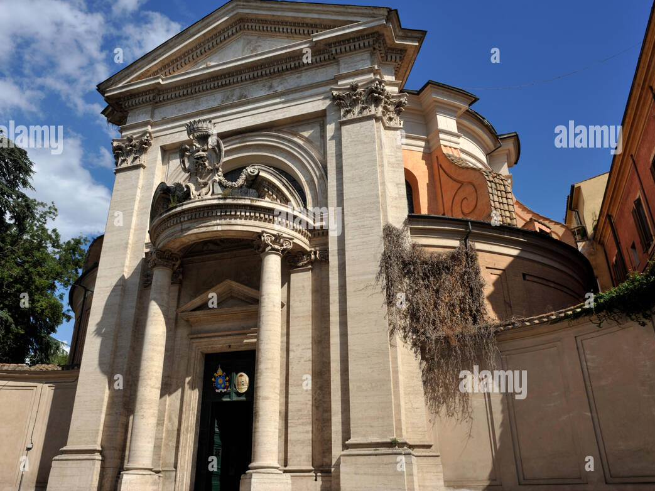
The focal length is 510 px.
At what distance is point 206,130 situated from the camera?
47.7ft

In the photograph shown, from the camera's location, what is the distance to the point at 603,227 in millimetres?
24461

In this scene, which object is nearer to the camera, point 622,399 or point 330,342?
point 622,399

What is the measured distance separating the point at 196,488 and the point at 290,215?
23.9 feet

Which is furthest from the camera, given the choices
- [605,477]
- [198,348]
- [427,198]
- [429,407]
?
[427,198]

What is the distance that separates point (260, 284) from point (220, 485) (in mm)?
5260

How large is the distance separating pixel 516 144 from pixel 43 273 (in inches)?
976

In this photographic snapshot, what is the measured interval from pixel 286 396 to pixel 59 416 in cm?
785

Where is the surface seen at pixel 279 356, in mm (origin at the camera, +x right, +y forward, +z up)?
(-1135, 11964, -2588)

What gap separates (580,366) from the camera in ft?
33.9

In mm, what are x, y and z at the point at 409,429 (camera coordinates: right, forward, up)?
(1781, 11231, -4005)

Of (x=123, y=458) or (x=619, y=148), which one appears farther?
(x=619, y=148)

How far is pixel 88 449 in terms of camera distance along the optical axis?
12848 mm

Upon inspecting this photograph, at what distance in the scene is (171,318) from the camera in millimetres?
14234

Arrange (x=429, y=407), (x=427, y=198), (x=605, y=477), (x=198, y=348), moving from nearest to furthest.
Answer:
(x=605, y=477) < (x=429, y=407) < (x=198, y=348) < (x=427, y=198)

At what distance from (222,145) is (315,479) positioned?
9252mm

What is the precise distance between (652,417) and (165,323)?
1080 cm

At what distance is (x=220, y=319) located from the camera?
14171mm

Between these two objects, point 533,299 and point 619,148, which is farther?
point 619,148

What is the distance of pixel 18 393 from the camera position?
51.0 ft

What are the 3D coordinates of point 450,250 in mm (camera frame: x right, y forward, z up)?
(3468, 14685, -132)

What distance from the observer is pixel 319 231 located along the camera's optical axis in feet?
45.3

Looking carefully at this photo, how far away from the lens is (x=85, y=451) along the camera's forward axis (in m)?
12.9
